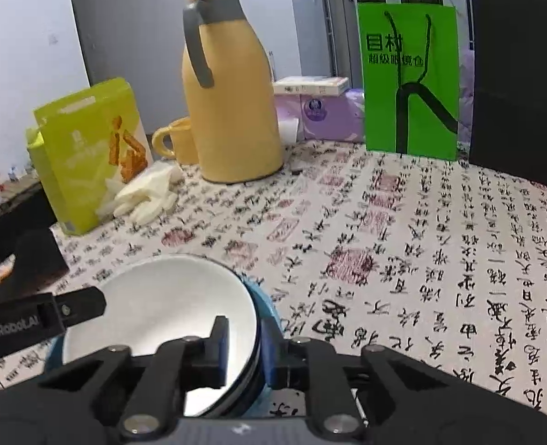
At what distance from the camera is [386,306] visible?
0.289m

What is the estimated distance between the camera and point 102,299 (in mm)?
170

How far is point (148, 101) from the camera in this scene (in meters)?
3.441

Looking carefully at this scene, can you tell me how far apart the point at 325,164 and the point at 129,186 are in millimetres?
329

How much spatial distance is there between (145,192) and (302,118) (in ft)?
1.170

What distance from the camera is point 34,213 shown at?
1201 millimetres

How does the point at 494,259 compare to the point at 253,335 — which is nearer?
the point at 253,335

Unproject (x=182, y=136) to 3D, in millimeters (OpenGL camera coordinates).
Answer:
(-177, 171, -640)

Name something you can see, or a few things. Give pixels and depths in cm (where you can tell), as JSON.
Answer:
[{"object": "blue bowl", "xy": [264, 300]}, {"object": "white bowl", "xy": [160, 308], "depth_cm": 22.4}]

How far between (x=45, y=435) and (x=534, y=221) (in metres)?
0.530

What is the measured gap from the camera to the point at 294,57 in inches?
106.60

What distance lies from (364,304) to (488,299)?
128 mm

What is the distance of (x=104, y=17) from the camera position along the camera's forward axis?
9.917 feet

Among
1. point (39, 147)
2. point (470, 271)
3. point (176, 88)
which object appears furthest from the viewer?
point (176, 88)

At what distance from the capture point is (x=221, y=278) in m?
0.208

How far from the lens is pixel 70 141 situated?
42.2 centimetres

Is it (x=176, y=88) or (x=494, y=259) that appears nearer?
(x=494, y=259)

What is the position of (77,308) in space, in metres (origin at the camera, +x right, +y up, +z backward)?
(-0.101, -0.043, -0.151)
